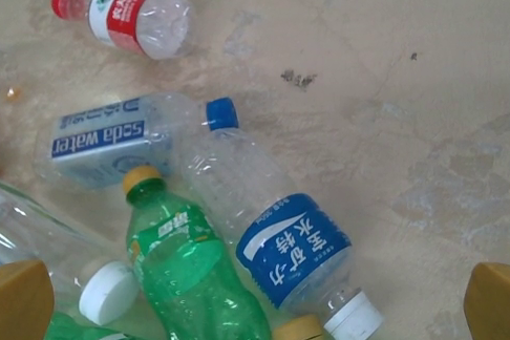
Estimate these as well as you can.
Prompt: If you covered the left half of this photo with your hand, would most of the white cap at pixel (358, 318) still be visible?
Response: yes

Prompt: Making a two-panel strip of the yellow cap at pixel (300, 334) and the green bottle at pixel (213, 320) arranged as they are in the photo, which panel goes on the right, the yellow cap at pixel (300, 334) or the green bottle at pixel (213, 320)?
Response: the yellow cap

Prompt: If the green bottle at pixel (213, 320) is dragged toward the yellow cap at pixel (300, 334), which side of the green bottle at pixel (213, 320) trails, right or left?
Response: left

